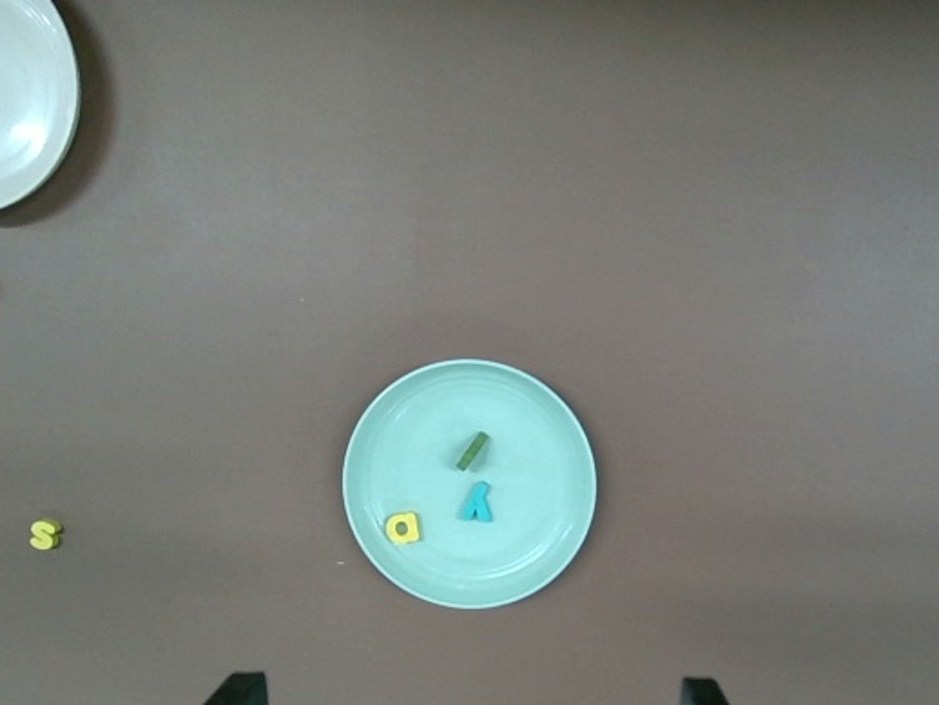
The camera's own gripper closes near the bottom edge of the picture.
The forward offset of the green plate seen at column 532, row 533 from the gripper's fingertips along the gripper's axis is 40 centimeters.
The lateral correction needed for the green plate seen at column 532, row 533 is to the right.
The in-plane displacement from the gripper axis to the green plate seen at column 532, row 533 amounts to 2 centimeters to the right and 7 centimeters down.
